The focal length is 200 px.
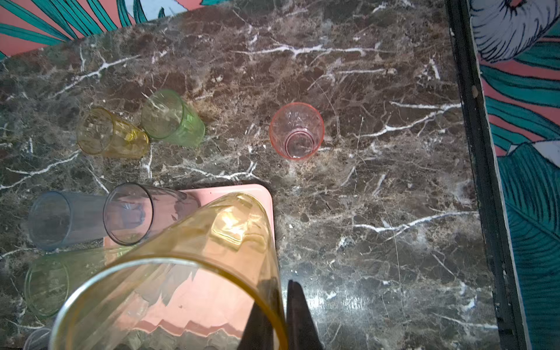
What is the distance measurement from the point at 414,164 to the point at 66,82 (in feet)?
2.703

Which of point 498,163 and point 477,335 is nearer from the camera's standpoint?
point 477,335

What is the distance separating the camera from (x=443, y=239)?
13.12 inches

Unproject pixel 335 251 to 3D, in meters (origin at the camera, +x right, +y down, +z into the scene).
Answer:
(0.107, 0.121, 0.361)

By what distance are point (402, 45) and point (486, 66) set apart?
16.8 cm

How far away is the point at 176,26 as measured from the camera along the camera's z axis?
459mm

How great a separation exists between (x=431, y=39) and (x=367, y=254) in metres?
0.388

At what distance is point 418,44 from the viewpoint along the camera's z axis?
0.366m

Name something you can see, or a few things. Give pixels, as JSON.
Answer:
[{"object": "tall amber glass", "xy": [181, 272]}, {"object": "pink glass", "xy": [296, 131]}]

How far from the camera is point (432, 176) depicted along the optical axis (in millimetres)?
344

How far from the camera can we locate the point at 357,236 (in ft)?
1.171

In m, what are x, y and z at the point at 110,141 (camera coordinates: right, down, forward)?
(-0.304, -0.069, 0.358)

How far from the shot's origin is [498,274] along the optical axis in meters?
0.317

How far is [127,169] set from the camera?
0.452 meters

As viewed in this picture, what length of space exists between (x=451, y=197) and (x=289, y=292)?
1.275 feet

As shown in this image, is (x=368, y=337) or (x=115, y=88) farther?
(x=115, y=88)

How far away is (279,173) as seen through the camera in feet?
1.283

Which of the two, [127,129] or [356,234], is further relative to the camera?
[127,129]
